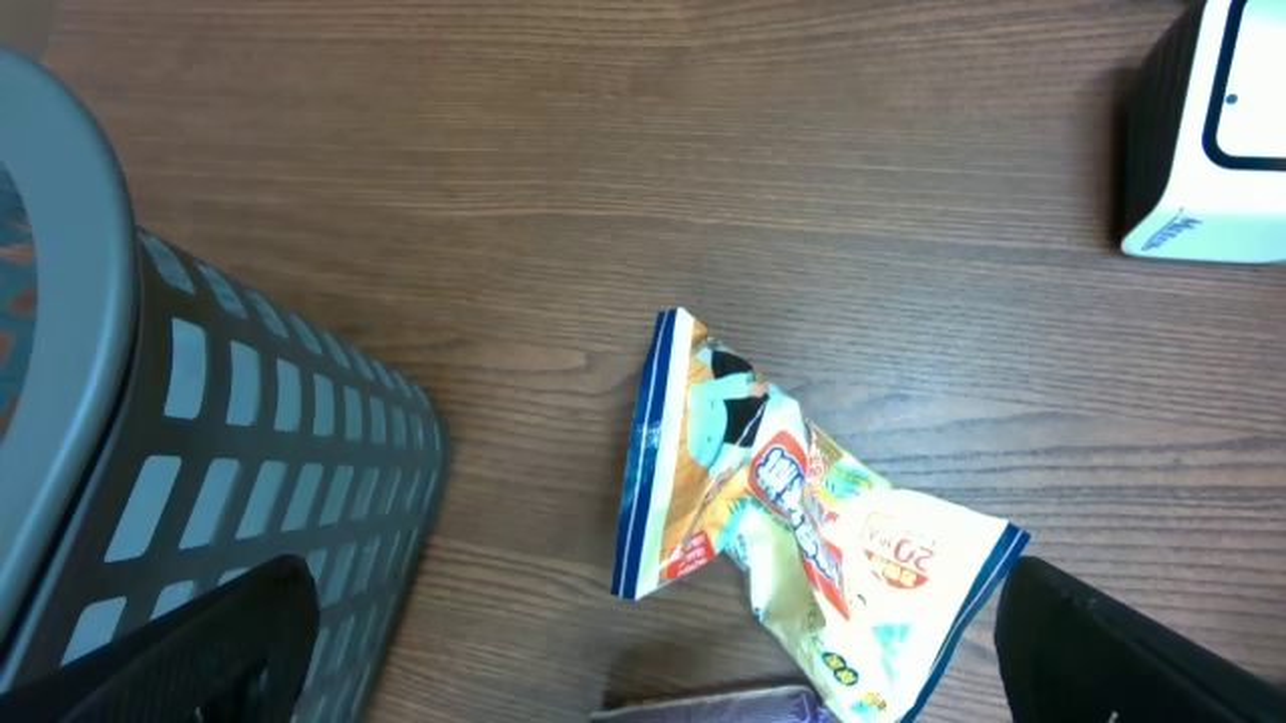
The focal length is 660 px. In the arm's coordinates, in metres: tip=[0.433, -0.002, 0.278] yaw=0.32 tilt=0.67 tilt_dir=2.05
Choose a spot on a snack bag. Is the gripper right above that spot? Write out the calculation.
Snack bag: at (877, 563)
Where the gripper would land: (700, 530)
Offset right in the picture ≈ 0.083 m
Offset up in the picture ≈ -0.016 m
Picture right, in the arm's axes = (cos(yaw), sin(yaw)) = (cos(0.32), sin(0.32)) = (0.949, 0.315)
Picture up, in the arm's axes = (-sin(yaw), cos(yaw)) = (-0.315, 0.949)
Move = offset right × picture right + offset up × picture up = 0.083 × (0.949, 0.315) + (-0.016) × (-0.315, 0.949) = (0.084, 0.011) m
Target = tip + move = (0.433, -0.002) + (0.084, 0.011) = (0.517, 0.009) m
Length of the move = √(0.084² + 0.011²) = 0.085 m
Lined up (within 0.02 m)? 0.085 ≥ 0.02, so no
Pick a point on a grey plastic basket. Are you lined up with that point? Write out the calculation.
Grey plastic basket: at (222, 444)
Where the gripper would land: (700, 530)
Offset right in the picture ≈ -0.130 m
Offset up in the picture ≈ 0.027 m
Picture right, in the arm's axes = (cos(yaw), sin(yaw)) = (cos(0.32), sin(0.32)) = (0.949, 0.315)
Picture up, in the arm's axes = (-sin(yaw), cos(yaw)) = (-0.315, 0.949)
Move = offset right × picture right + offset up × picture up = -0.130 × (0.949, 0.315) + 0.027 × (-0.315, 0.949) = (-0.132, -0.015) m
Target = tip + move = (0.433, -0.002) + (-0.132, -0.015) = (0.301, -0.017) m
Length of the move = √((-0.132)² + (-0.015)²) = 0.133 m
Lined up (within 0.02 m)? 0.133 ≥ 0.02, so no
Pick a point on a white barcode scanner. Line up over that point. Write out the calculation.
White barcode scanner: at (1202, 203)
Where the gripper would land: (700, 530)
Offset right in the picture ≈ 0.236 m
Offset up in the picture ≈ 0.152 m
Picture right, in the arm's axes = (cos(yaw), sin(yaw)) = (cos(0.32), sin(0.32)) = (0.949, 0.315)
Picture up, in the arm's axes = (-sin(yaw), cos(yaw)) = (-0.315, 0.949)
Move = offset right × picture right + offset up × picture up = 0.236 × (0.949, 0.315) + 0.152 × (-0.315, 0.949) = (0.176, 0.219) m
Target = tip + move = (0.433, -0.002) + (0.176, 0.219) = (0.609, 0.217) m
Length of the move = √(0.176² + 0.219²) = 0.281 m
Lined up to begin with (within 0.02 m)? 0.281 ≥ 0.02, so no
